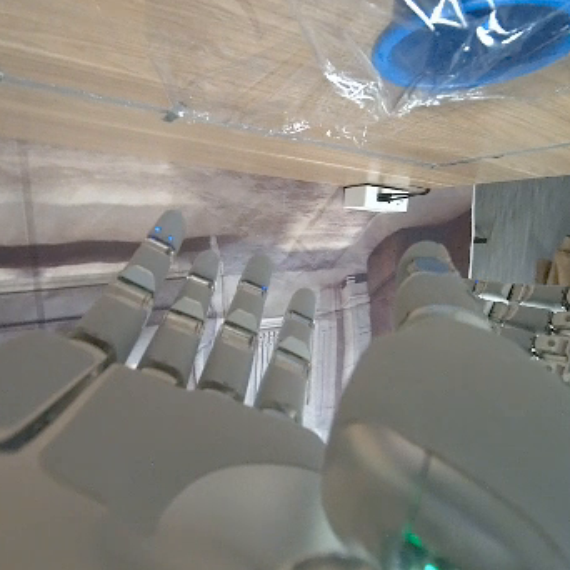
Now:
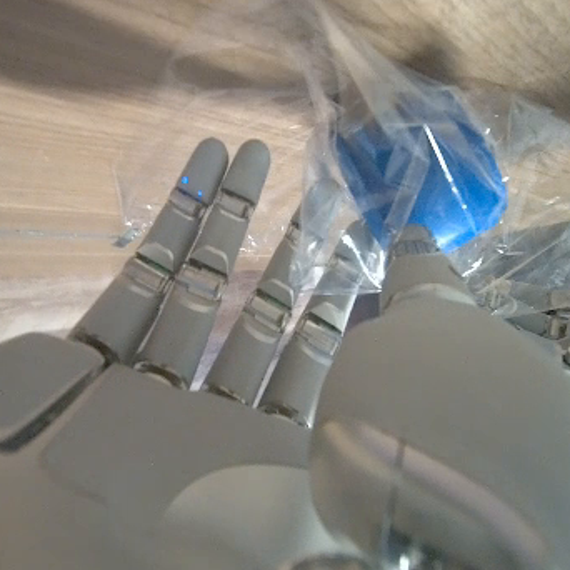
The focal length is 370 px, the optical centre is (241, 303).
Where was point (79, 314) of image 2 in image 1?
[134, 193]
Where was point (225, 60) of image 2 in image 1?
out of view
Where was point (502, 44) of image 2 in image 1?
out of view
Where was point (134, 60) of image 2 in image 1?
out of view
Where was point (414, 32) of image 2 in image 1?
out of view
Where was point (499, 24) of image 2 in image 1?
out of view
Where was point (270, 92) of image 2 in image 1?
out of view
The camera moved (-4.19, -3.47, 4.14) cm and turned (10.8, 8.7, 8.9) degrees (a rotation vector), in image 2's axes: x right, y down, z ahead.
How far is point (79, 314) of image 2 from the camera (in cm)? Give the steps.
Same point in image 1: (134, 193)
Lens distortion: small, but non-square pixels can throw off triangulation
Depth ≈ 59.9 cm
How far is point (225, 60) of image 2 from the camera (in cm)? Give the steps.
Same point in image 1: out of view, so can't triangulate
Depth ≈ 13.1 cm
